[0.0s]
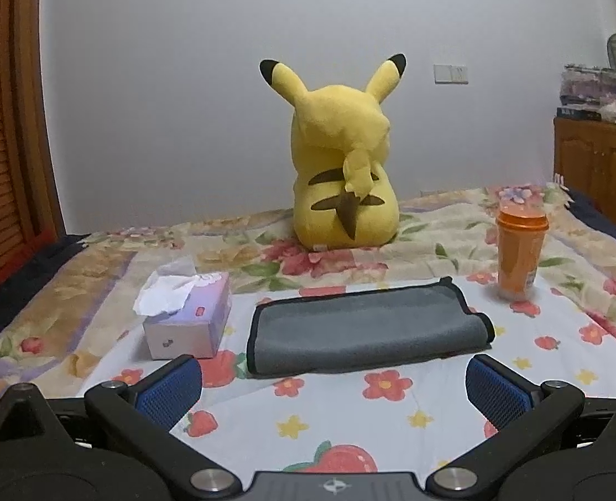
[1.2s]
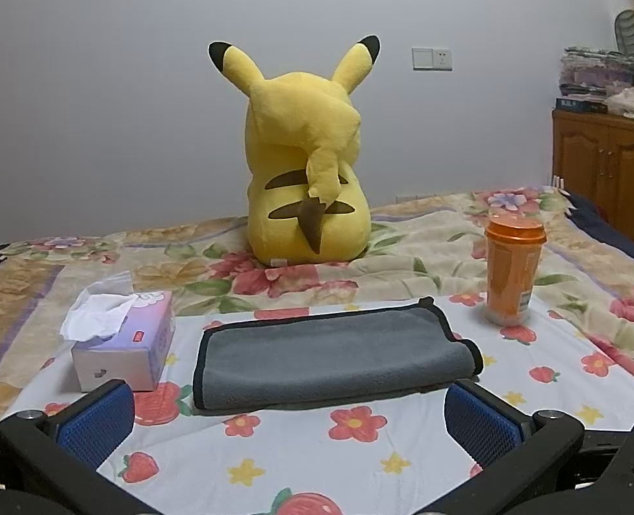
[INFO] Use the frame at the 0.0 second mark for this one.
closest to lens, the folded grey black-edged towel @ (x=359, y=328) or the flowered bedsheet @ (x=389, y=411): The flowered bedsheet.
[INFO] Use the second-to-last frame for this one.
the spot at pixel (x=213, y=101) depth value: 1.723 metres.
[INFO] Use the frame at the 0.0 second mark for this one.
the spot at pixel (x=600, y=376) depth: 0.372 metres.
